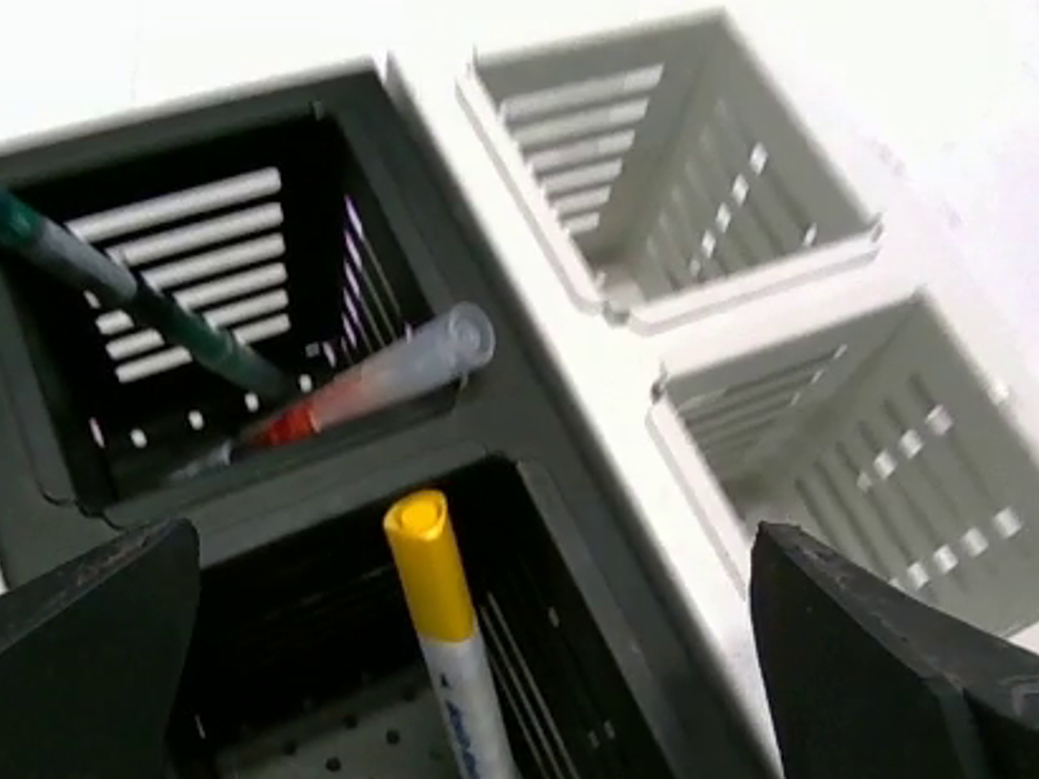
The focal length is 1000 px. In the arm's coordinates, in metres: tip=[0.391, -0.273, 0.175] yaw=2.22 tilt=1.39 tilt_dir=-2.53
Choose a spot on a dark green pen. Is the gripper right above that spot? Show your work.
Dark green pen: at (72, 261)
Going straight down, the gripper lands at: (422, 658)
Offset right in the picture ≈ -0.079 m
Offset up in the picture ≈ 0.073 m
Picture right, in the arm's axes = (cos(yaw), sin(yaw)) = (cos(2.22), sin(2.22)) = (-0.605, 0.797)
Picture up, in the arm's axes = (-sin(yaw), cos(yaw)) = (-0.797, -0.605)
Move = offset right × picture right + offset up × picture up = -0.079 × (-0.605, 0.797) + 0.073 × (-0.797, -0.605) = (-0.010, -0.107) m
Target = tip + move = (0.391, -0.273) + (-0.010, -0.107) = (0.381, -0.380) m
Distance to move = √((-0.010)² + (-0.107)²) = 0.107 m
Lined up (within 0.02 m)? 0.107 ≥ 0.02, so no
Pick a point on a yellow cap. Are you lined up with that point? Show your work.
Yellow cap: at (431, 575)
Going straight down, the gripper lands at: (422, 658)
Offset right in the picture ≈ -0.001 m
Offset up in the picture ≈ 0.011 m
Picture right, in the arm's axes = (cos(yaw), sin(yaw)) = (cos(2.22), sin(2.22)) = (-0.605, 0.797)
Picture up, in the arm's axes = (-sin(yaw), cos(yaw)) = (-0.797, -0.605)
Move = offset right × picture right + offset up × picture up = -0.001 × (-0.605, 0.797) + 0.011 × (-0.797, -0.605) = (-0.008, -0.007) m
Target = tip + move = (0.391, -0.273) + (-0.008, -0.007) = (0.383, -0.280) m
Distance to move = √((-0.008)² + (-0.007)²) = 0.011 m
Lined up (within 0.02 m)? 0.011 < 0.02, so yes
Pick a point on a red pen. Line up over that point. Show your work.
Red pen: at (357, 388)
Going straight down, the gripper lands at: (422, 658)
Offset right in the picture ≈ -0.019 m
Offset up in the picture ≈ 0.047 m
Picture right, in the arm's axes = (cos(yaw), sin(yaw)) = (cos(2.22), sin(2.22)) = (-0.605, 0.797)
Picture up, in the arm's axes = (-sin(yaw), cos(yaw)) = (-0.797, -0.605)
Move = offset right × picture right + offset up × picture up = -0.019 × (-0.605, 0.797) + 0.047 × (-0.797, -0.605) = (-0.026, -0.044) m
Target = tip + move = (0.391, -0.273) + (-0.026, -0.044) = (0.365, -0.317) m
Distance to move = √((-0.026)² + (-0.044)²) = 0.051 m
Lined up before the move (within 0.02 m)? 0.051 ≥ 0.02, so no
